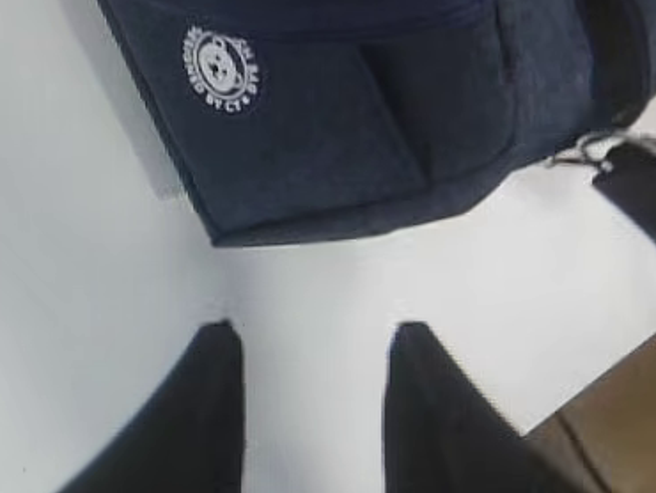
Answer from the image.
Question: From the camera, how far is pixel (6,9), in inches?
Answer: Around 13.3 in.

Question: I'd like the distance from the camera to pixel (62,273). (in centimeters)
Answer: 35.3 cm from the camera.

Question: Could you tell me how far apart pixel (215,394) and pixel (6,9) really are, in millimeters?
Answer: Looks like 289 mm.

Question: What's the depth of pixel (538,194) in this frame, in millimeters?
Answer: About 456 mm from the camera.

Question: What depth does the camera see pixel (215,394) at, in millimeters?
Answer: The camera is 96 mm from pixel (215,394).

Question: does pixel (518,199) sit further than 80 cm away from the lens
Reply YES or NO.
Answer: NO.

